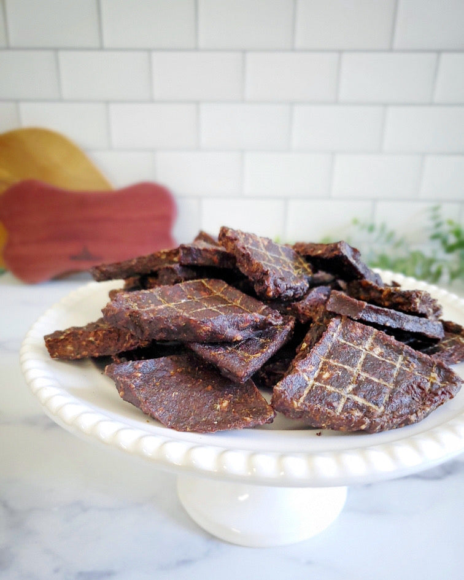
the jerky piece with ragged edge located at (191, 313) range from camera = 35.8 centimetres
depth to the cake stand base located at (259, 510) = 38.1 centimetres
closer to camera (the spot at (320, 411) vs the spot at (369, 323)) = The spot at (320, 411)
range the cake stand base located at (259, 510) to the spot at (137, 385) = 10.8 centimetres
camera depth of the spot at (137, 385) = 34.1 centimetres
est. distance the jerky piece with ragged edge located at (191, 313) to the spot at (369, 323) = 10.2 centimetres
